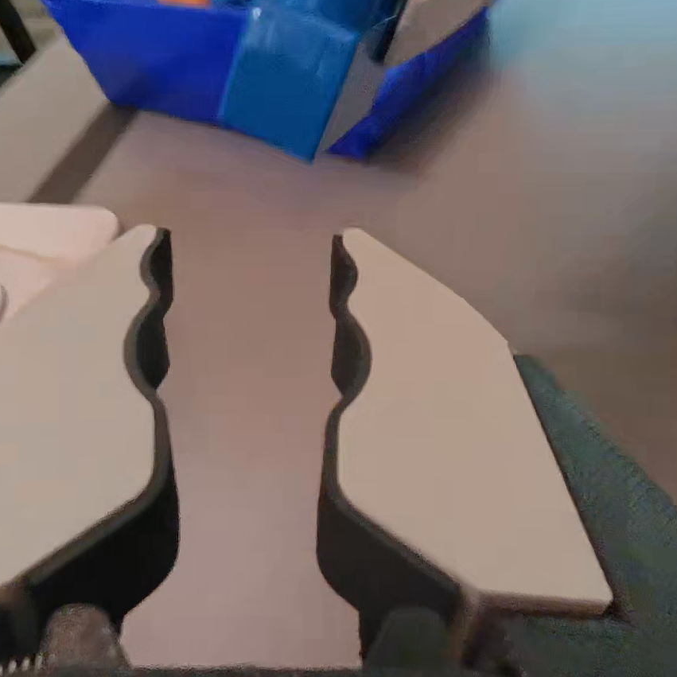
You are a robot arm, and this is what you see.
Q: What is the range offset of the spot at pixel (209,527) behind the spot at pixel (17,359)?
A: around 189 millimeters
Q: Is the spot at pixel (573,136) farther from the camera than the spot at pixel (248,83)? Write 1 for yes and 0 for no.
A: 1
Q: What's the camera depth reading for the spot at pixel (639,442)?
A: around 272 millimeters
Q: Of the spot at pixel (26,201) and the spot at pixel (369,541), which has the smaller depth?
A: the spot at pixel (369,541)
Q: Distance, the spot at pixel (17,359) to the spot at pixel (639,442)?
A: around 248 millimeters
